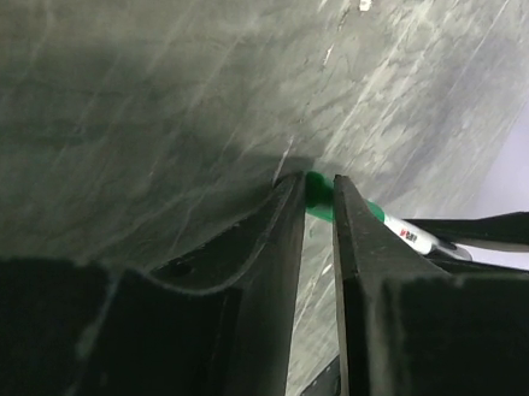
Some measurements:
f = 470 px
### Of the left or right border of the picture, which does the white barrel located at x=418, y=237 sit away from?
left

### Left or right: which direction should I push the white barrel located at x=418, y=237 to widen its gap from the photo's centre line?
right

